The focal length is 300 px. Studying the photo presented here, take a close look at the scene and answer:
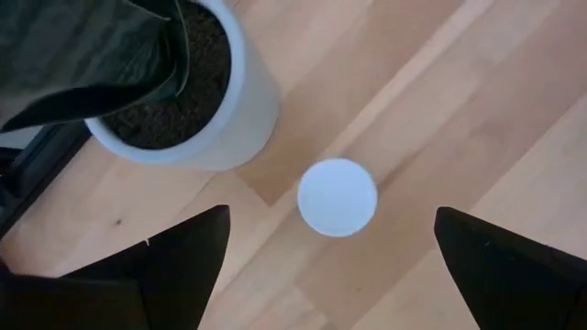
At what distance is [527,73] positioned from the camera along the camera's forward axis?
19.4 centimetres

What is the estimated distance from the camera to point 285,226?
0.208 meters

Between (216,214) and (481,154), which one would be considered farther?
(481,154)

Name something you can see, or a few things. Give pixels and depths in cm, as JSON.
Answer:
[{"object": "long-leaved green plant", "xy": [154, 79], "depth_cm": 12.0}, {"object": "sixth bottle", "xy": [337, 195], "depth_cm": 13.6}]

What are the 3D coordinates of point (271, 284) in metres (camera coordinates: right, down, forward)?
(-0.018, 0.081, 0.206)

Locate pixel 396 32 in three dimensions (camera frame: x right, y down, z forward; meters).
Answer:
(0.071, -0.096, 0.209)

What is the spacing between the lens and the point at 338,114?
21.0 cm

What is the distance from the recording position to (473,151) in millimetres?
195

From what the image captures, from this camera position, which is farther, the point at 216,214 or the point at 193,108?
the point at 193,108

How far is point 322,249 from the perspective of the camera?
203 millimetres

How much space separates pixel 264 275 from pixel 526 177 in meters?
0.185

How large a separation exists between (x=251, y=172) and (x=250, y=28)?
0.110m

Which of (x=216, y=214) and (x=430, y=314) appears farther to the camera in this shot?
(x=430, y=314)

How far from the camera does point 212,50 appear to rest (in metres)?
0.153

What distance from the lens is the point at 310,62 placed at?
0.709ft

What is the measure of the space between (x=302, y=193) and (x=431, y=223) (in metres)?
0.106

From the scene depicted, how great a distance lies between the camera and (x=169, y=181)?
0.223 metres

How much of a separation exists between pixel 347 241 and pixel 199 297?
0.417 ft
